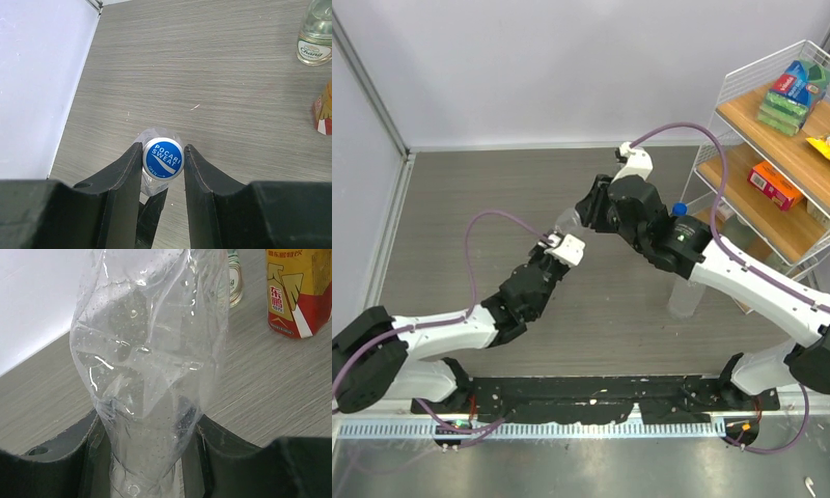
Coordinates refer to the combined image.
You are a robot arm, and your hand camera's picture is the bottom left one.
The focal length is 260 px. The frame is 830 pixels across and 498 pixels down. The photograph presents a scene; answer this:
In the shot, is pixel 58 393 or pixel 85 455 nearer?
pixel 85 455

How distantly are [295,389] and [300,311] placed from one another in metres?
0.091

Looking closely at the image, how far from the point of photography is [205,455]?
0.075 m

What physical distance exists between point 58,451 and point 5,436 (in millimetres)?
480

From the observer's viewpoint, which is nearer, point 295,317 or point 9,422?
point 295,317

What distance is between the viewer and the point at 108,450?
105 millimetres

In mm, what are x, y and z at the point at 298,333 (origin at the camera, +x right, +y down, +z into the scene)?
(167, -51, 327)

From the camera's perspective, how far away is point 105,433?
97 mm

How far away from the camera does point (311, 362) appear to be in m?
0.318

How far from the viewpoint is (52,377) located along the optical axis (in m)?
0.502

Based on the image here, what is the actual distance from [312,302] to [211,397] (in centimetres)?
16.1

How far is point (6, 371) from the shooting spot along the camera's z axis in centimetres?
61.2

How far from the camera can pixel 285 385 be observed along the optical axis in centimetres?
31.5

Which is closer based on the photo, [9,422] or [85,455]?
[85,455]

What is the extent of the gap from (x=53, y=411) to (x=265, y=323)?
1.252 ft

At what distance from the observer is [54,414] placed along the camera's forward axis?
1.442 ft

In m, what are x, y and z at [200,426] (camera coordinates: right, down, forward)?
(0.013, 0.020, 0.099)
